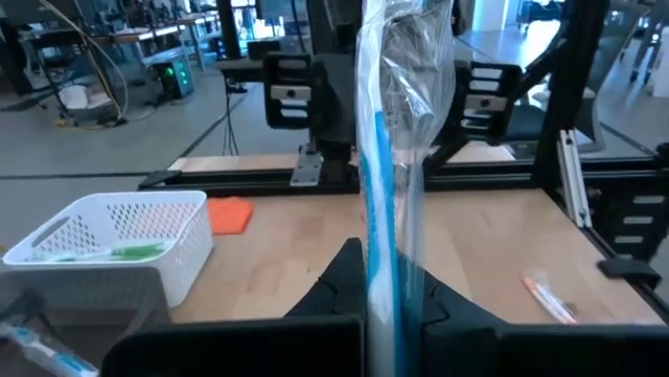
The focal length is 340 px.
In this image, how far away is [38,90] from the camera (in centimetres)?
446.0

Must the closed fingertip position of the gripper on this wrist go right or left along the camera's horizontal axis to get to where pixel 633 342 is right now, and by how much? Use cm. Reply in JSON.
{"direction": "right", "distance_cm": 2.1}

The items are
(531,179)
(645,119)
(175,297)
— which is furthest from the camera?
(645,119)

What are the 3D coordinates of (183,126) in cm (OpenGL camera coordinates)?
(-163.6, 69.7, -358.3)

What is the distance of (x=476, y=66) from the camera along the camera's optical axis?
0.243 metres

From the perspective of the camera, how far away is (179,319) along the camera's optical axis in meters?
0.391

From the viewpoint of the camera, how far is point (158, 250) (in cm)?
46.8

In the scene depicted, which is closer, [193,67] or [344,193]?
[344,193]

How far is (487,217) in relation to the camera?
0.522 m

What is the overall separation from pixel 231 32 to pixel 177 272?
34.91 inches

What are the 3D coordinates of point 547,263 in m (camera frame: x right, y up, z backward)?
(0.269, -0.092, -0.430)

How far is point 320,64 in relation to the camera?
22.9 cm

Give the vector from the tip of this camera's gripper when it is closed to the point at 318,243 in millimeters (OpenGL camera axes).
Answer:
(-38, -56, -386)

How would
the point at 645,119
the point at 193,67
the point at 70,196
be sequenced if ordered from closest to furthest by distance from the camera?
1. the point at 70,196
2. the point at 645,119
3. the point at 193,67

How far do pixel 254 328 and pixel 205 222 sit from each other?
470 mm

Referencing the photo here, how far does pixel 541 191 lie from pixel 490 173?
8.7 cm

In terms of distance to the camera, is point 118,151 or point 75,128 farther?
point 75,128

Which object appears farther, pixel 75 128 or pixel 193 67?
pixel 193 67

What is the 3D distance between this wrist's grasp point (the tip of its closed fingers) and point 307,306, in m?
0.048

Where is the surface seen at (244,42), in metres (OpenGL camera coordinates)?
(-0.293, 0.469, -1.060)

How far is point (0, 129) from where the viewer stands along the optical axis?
151.06 inches

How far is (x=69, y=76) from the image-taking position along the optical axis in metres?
3.884

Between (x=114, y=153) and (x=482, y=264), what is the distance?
344.4cm

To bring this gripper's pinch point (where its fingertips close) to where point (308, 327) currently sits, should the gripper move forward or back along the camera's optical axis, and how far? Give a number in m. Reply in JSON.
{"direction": "back", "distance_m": 0.073}

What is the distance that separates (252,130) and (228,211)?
2790 millimetres

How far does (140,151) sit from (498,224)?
10.762 ft

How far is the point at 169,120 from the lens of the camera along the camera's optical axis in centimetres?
375.4
